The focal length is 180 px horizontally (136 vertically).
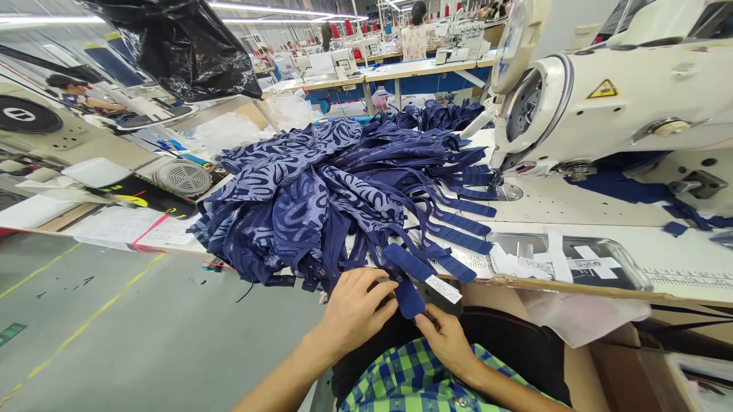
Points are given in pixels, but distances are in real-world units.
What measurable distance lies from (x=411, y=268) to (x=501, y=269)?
0.123m

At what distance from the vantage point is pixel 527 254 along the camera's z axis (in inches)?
10.26

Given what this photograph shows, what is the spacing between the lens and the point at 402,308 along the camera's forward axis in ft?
0.729

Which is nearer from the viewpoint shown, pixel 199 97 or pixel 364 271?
pixel 364 271

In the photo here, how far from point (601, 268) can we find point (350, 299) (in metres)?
0.328

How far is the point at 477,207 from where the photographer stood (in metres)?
0.329

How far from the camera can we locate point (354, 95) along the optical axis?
5.035ft

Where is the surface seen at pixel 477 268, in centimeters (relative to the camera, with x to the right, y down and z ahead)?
(14.6, 11.8, 25.9)

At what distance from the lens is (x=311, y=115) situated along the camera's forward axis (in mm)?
663

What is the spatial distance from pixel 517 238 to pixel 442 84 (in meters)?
1.795

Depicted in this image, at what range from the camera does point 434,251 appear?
275mm

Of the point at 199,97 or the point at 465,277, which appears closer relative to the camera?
the point at 465,277

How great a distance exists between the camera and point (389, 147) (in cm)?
34.8

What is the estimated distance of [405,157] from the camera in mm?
348

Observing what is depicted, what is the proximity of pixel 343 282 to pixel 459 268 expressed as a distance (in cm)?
16.7

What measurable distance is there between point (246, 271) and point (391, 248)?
0.233 metres

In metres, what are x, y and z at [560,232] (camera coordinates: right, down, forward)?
(0.274, 0.051, 0.268)

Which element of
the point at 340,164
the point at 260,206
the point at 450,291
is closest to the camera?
the point at 450,291

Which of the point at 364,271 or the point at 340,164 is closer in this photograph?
the point at 364,271

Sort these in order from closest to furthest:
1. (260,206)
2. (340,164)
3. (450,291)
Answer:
(450,291) → (260,206) → (340,164)

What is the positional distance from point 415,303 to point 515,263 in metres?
0.159

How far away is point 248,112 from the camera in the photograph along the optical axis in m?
0.768

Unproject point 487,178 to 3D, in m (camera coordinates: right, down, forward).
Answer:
(0.229, -0.076, 0.370)
